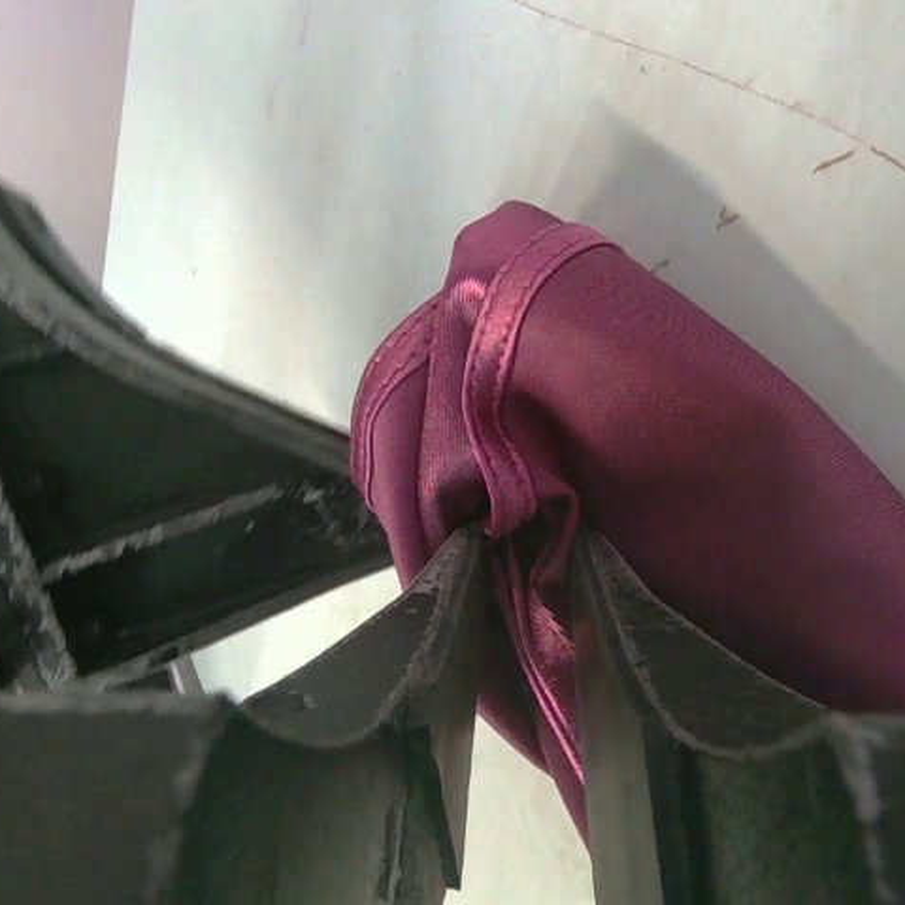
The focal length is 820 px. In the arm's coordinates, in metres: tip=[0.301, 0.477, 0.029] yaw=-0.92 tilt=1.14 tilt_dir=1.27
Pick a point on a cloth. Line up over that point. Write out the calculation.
Cloth: at (566, 406)
Going straight down, the gripper lands at: (590, 536)
Error right in the picture: about 0.020 m (as if seen from straight overhead; perspective puts the point's pixel left of the landing spot)
Error up in the picture: about 0.025 m
Picture right, in the arm's axes = (cos(yaw), sin(yaw)) = (cos(-0.92), sin(-0.92)) = (0.606, -0.796)
Picture up, in the arm's axes = (-sin(yaw), cos(yaw)) = (0.796, 0.606)
Move = error right * picture right + error up * picture up = 0.020 * (0.606, -0.796) + 0.025 * (0.796, 0.606) = (0.032, -0.001) m
Target = tip + move = (0.301, 0.477) + (0.032, -0.001) = (0.333, 0.476) m
Distance to move = sqrt(0.032^2 + (-0.001)^2) = 0.032 m
Lined up before the move (within 0.02 m)? 0.032 >= 0.02, so no
